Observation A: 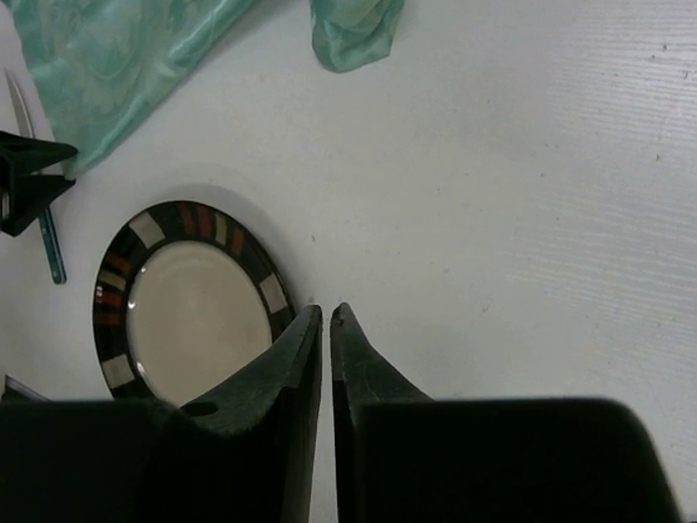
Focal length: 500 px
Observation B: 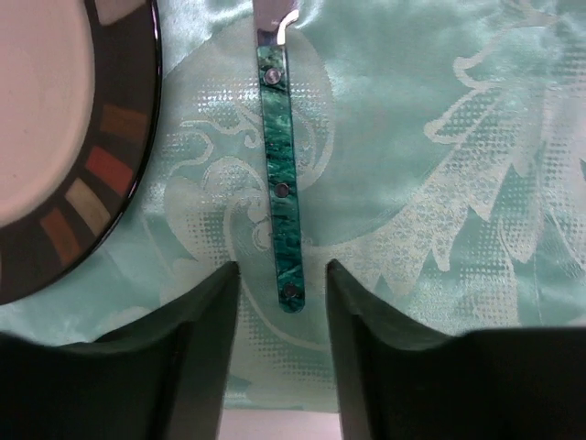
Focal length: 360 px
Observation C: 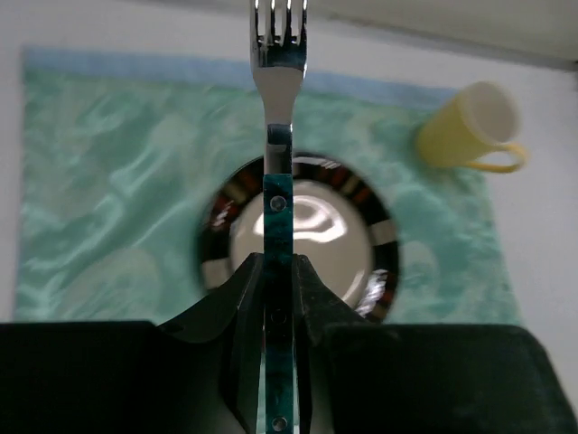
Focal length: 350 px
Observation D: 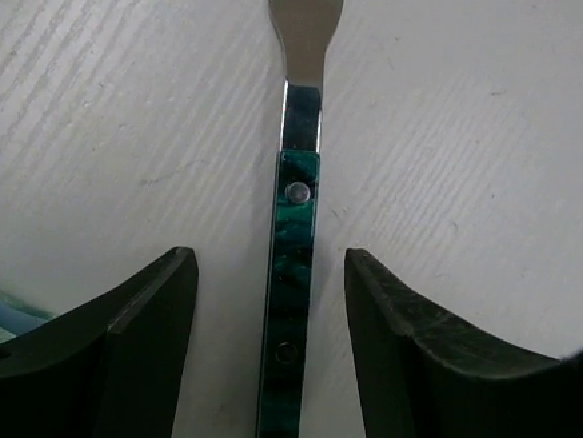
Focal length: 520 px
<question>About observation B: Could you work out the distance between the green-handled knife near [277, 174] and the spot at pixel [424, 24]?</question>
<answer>Looks like 0.080 metres.</answer>
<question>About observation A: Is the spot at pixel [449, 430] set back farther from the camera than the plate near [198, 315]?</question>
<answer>no</answer>
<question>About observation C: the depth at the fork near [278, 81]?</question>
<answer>0.134 metres or so.</answer>
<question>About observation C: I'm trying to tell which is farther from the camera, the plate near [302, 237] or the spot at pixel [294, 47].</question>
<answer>The plate near [302, 237], I'd say.</answer>
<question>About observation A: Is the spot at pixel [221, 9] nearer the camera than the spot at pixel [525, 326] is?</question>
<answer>no</answer>
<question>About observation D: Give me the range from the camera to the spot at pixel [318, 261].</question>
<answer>I'd estimate 0.151 metres.</answer>
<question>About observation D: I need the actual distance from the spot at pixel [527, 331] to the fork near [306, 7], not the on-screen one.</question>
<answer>It comes to 0.122 metres.</answer>
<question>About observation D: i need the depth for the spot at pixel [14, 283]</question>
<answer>It's about 0.133 metres away.</answer>
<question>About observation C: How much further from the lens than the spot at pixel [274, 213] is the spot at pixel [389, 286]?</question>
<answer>Estimated 0.256 metres.</answer>
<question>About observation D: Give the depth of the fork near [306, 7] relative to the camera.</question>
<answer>I'd say 0.144 metres.</answer>
